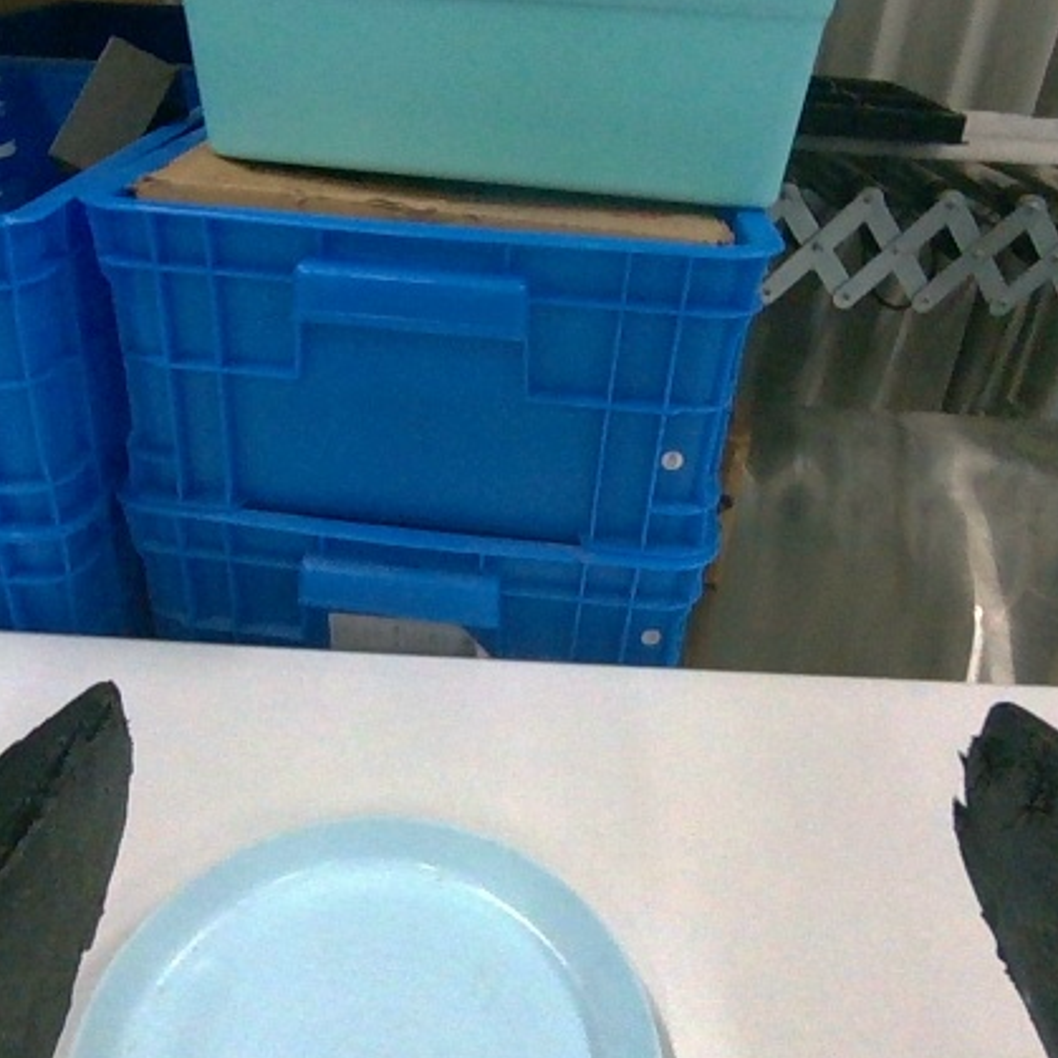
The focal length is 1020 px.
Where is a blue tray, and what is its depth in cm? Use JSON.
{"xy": [367, 968], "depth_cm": 35.8}
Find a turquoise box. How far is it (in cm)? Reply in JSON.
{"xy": [503, 59], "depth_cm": 47.9}
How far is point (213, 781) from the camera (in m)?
0.436
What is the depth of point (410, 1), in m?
0.473
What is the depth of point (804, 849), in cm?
41.7
